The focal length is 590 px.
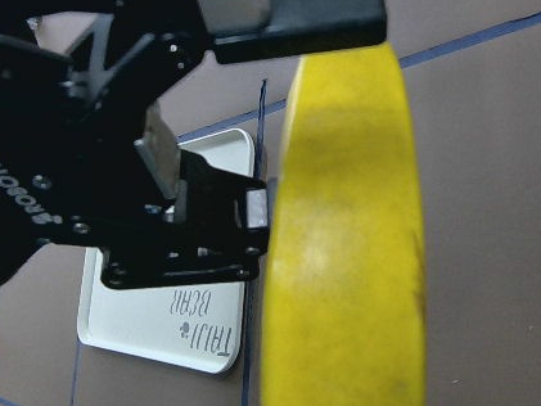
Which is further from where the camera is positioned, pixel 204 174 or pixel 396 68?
pixel 204 174

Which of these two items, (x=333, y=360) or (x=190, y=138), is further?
(x=190, y=138)

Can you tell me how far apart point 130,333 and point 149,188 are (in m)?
0.63

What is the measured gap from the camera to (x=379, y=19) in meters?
0.13

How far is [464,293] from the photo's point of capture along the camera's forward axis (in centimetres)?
43.4

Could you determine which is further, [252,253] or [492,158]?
[492,158]

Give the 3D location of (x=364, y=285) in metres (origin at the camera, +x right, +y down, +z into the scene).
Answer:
(0.021, 0.018, 0.133)

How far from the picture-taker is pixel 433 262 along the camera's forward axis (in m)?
0.46

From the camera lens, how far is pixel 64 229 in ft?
0.68

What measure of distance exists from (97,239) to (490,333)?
304mm

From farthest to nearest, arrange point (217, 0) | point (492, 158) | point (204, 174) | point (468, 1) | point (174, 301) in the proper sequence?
1. point (174, 301)
2. point (468, 1)
3. point (492, 158)
4. point (204, 174)
5. point (217, 0)

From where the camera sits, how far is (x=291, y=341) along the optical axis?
0.436ft

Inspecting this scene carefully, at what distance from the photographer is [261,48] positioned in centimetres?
13.4

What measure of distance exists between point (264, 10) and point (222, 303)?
544 mm

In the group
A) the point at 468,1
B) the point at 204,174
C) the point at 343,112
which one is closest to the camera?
the point at 343,112

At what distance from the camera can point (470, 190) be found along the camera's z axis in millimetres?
443

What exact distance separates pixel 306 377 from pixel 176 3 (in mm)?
85

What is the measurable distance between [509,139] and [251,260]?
0.877 ft

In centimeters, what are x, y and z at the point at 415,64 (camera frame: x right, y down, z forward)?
(12.3, -11.8, 50.1)

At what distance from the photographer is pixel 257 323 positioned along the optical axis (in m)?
0.60

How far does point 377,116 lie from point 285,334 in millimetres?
59

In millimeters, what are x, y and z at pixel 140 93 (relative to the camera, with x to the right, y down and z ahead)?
(-34, -28, 154)

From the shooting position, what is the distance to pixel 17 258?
210 millimetres
